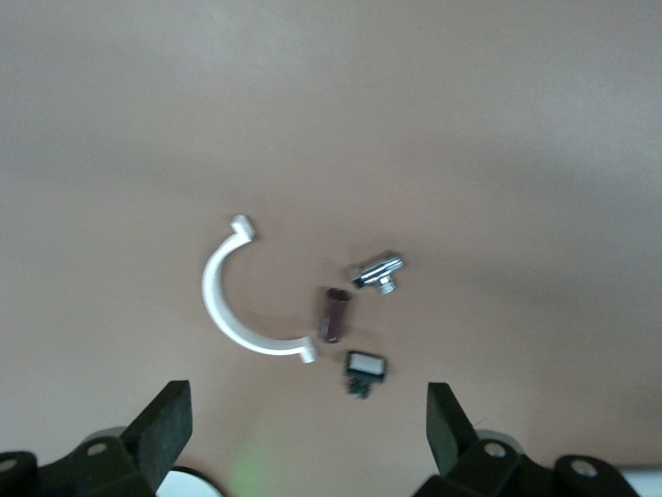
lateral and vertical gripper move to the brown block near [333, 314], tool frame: right 1 centimetre, then down 4 centimetres
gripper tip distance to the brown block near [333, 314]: 31 centimetres
